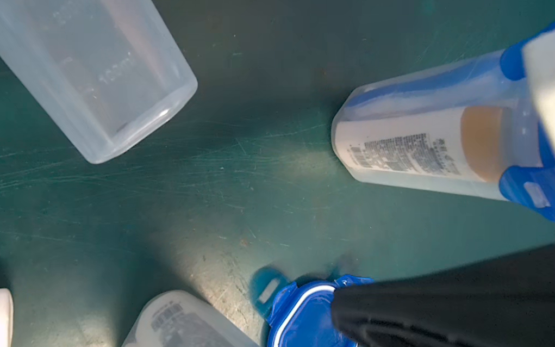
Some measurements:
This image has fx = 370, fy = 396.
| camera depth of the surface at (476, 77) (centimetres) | 20.8 |
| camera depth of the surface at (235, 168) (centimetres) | 24.9 |
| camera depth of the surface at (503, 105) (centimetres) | 19.2 |
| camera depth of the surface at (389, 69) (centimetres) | 32.1 |
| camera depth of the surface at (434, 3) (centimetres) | 34.3 |
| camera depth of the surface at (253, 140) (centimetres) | 25.4 |
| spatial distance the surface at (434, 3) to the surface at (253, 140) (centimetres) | 21.3 |
